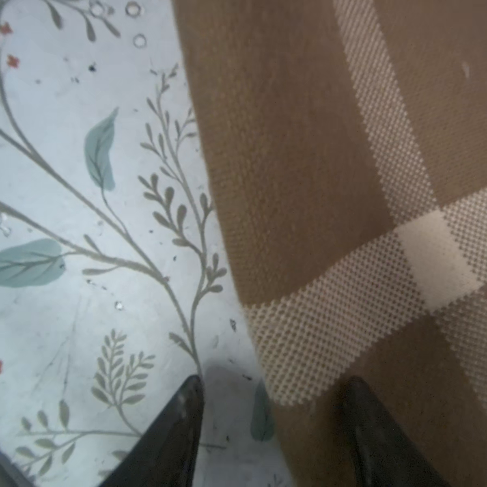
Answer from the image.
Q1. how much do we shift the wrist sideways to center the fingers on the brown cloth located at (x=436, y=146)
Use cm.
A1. right 6.5 centimetres

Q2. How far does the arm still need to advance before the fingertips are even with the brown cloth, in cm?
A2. 5.4 centimetres

